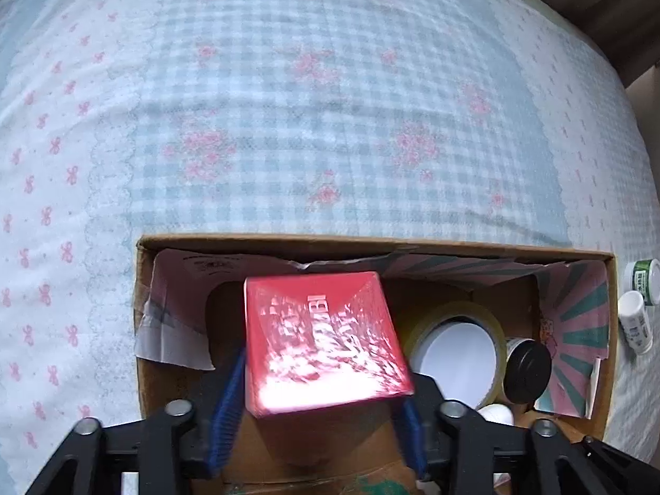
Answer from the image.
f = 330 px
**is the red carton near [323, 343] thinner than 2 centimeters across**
No

